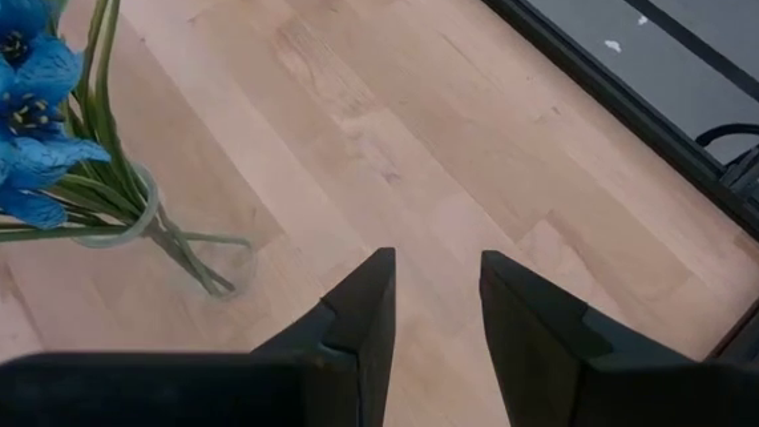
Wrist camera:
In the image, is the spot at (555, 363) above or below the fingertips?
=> Below
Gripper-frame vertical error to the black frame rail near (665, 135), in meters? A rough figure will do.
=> Down by 0.03 m
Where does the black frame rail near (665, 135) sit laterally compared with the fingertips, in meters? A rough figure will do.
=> Right by 0.22 m
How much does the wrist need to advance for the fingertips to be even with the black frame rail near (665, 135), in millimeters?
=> 278 mm
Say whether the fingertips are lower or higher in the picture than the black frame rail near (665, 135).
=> Lower
